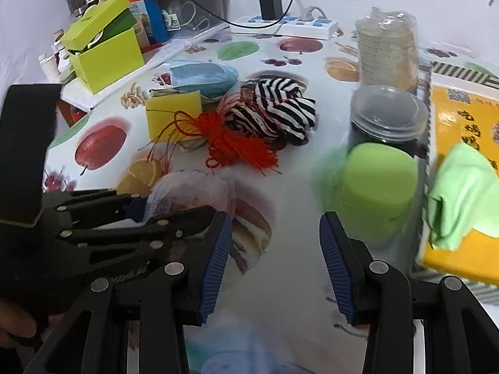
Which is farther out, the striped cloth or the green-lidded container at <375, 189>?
The striped cloth.

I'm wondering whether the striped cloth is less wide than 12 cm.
Yes.

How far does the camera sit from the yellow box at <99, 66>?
~43.7 cm.

